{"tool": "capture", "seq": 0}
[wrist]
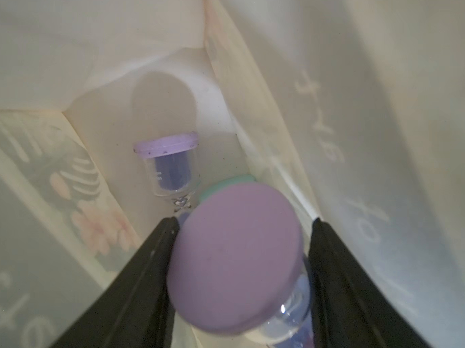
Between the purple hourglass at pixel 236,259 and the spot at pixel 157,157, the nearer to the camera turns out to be the purple hourglass at pixel 236,259.
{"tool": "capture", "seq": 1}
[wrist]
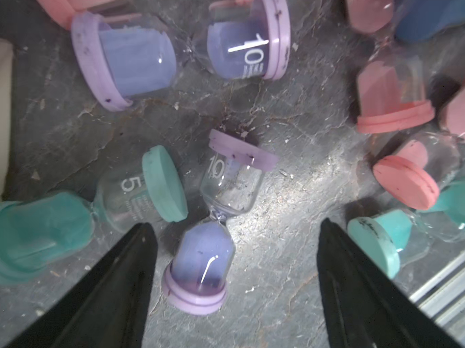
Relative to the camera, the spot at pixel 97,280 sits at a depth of 6.2 centimetres.
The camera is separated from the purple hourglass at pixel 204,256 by 12.7 centimetres.
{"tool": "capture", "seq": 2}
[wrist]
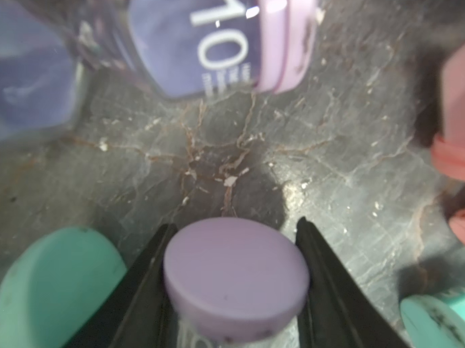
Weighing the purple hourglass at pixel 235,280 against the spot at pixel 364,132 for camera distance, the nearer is the purple hourglass at pixel 235,280.
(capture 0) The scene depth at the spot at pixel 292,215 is 8.2 centimetres.
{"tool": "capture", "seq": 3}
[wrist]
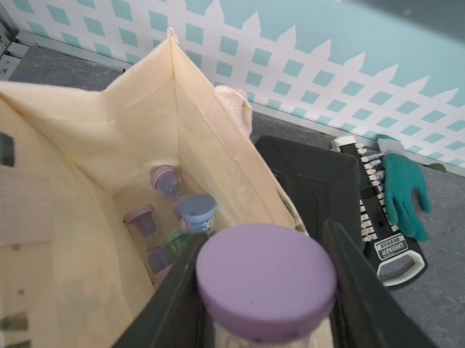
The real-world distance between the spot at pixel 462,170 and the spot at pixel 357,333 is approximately 72.0 centimetres.
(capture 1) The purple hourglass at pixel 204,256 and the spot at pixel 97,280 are 7.0 centimetres apart.
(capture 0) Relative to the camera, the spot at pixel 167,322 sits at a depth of 7.8 centimetres.
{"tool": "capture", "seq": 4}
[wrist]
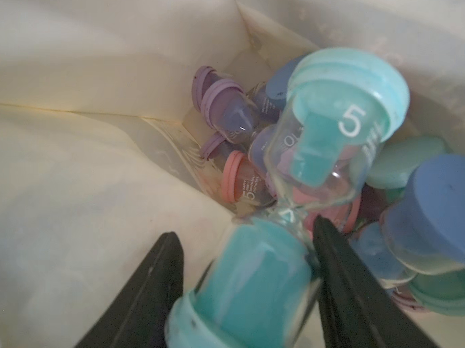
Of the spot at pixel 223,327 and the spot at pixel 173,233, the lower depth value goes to the spot at pixel 223,327.
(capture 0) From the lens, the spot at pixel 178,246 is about 8.6 centimetres away.
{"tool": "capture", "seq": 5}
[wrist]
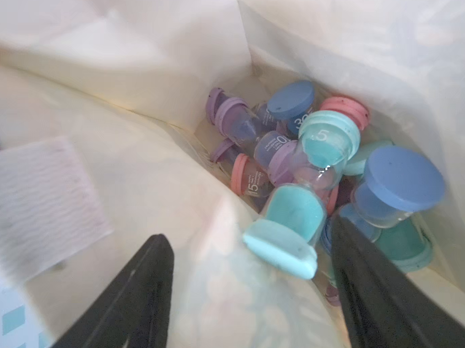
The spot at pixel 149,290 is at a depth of 7.9 centimetres.
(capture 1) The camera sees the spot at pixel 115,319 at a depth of 6.8 centimetres.
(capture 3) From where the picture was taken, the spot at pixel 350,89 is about 42.1 centimetres away.
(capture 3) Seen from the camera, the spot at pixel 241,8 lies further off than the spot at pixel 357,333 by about 26.9 centimetres.
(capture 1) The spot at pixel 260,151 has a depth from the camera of 13.6 centimetres.
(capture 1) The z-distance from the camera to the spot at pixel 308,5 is 15.0 centimetres.
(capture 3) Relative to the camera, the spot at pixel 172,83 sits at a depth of 18.5 centimetres.
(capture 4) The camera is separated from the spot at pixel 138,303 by 6.2 centimetres.
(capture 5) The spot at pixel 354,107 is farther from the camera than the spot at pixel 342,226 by 8.2 centimetres.
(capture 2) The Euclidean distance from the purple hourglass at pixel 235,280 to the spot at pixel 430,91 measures 11.9 centimetres.
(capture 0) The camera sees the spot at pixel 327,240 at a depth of 7.9 centimetres.
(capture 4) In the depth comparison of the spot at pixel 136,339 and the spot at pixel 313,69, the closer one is the spot at pixel 136,339.
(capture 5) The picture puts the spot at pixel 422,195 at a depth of 12.2 centimetres.
